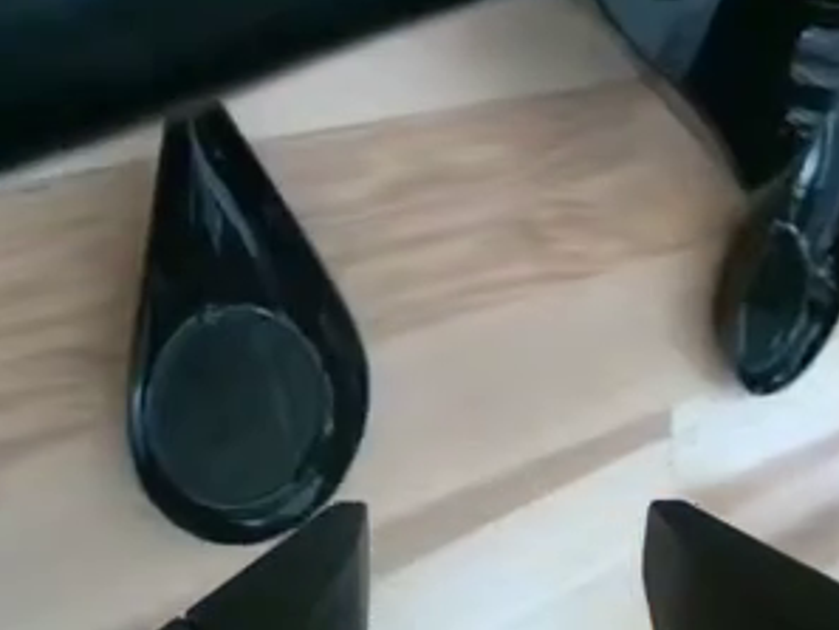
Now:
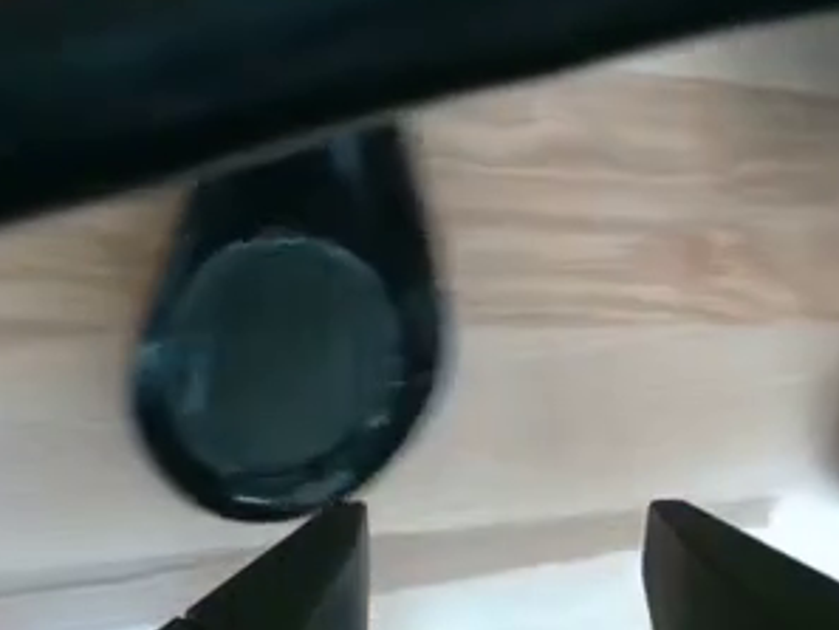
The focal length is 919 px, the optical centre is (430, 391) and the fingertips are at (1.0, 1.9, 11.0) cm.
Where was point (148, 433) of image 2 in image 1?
[154, 496]
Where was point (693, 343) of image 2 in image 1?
[559, 300]
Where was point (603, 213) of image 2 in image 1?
[449, 223]
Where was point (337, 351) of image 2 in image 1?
[281, 384]
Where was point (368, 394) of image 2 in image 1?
[315, 411]
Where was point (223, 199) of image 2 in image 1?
[164, 294]
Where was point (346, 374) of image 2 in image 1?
[293, 400]
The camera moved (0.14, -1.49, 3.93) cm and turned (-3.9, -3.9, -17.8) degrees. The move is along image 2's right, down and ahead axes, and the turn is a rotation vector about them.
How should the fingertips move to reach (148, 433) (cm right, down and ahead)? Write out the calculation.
Match in image 1: (154, 496)
Lens distortion: small
With the camera's turn undone = (154, 496) rotated by (3.9, 3.9, 17.8) degrees = (212, 355)
Parallax in y = 355 - 433 = -78 px
Pixels from centre = 355 - 391 = -36 px
Depth = (focal length · move down - pixels from centre · move ahead) / parallax = (919 · (-1.49) - (-36) · 3.93) / (-78) = (-1369.31 - (-141.48)) / (-78) = -1227.83 / (-78) = 15.7 cm
Right of the camera = (x - centre x) · depth / focal length = (148 - 430) · 15.7 / 919 = -4.8 cm
Down from the camera = (y - centre y) · depth / focal length = (433 - 391) · 15.7 / 919 = 0.7 cm
From the fingertips = (right, down, depth) - fingertips = (-4.8, 0.7, 15.7) - (1.0, 1.9, 11.0) = (-5.8, -1.2, 4.7) cm
If I closed now, would that point be between the fingertips? no
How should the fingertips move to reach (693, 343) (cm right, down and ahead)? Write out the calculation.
Match in image 1: (559, 300)
Lens distortion: small
With the camera's turn undone = (559, 300) rotated by (3.9, 3.9, 17.8) degrees = (656, 290)
Parallax in y = 290 - 343 = -53 px
Pixels from centre = 290 - 391 = -101 px
Depth = (focal length · move down - pixels from centre · move ahead) / parallax = (919 · (-1.49) - (-101) · 3.93) / (-53) = (-1369.31 - (-396.93)) / (-53) = -972.38 / (-53) = 18.3 cm
Right of the camera = (x - centre x) · depth / focal length = (693 - 430) · 18.3 / 919 = 5.2 cm
Down from the camera = (y - centre y) · depth / focal length = (343 - 391) · 18.3 / 919 = -1.0 cm
From the fingertips = (right, down, depth) - fingertips = (5.2, -1.0, 18.3) - (1.0, 1.9, 11.0) = (4.2, -2.9, 7.3) cm
If I closed now, would that point be between the fingertips? no
